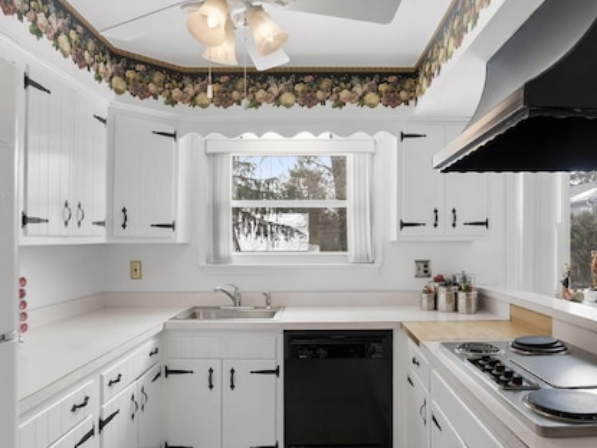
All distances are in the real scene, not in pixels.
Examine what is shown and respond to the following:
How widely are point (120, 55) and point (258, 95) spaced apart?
3.02ft

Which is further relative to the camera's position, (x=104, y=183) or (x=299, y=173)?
(x=299, y=173)

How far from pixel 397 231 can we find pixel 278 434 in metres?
1.49

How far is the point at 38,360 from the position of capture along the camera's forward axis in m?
1.71

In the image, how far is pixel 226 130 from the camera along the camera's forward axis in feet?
10.3

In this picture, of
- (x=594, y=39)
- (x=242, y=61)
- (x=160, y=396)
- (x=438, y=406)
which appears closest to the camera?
(x=594, y=39)

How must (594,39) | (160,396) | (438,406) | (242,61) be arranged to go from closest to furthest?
(594,39) < (438,406) < (160,396) < (242,61)

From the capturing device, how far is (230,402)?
2.51 meters

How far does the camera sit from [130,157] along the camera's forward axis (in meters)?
2.85

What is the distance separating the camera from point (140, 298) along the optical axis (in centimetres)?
316

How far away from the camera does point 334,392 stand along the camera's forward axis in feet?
8.16

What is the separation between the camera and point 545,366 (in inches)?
62.0

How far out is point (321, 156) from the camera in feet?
11.1

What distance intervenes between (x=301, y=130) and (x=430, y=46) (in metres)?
0.97

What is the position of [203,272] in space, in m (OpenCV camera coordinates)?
(-0.69, 0.36, 3.20)

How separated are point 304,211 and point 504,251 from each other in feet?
4.88

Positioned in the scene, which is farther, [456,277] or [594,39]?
[456,277]

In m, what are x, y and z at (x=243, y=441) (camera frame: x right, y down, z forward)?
(-0.32, 1.26, 2.49)

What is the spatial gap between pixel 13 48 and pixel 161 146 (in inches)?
43.6

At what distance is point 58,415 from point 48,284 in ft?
4.05

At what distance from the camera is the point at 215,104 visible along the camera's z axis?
312 cm

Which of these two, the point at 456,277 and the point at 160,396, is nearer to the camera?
the point at 160,396

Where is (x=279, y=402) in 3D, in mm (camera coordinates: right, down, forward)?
(-108, 1031, 2498)
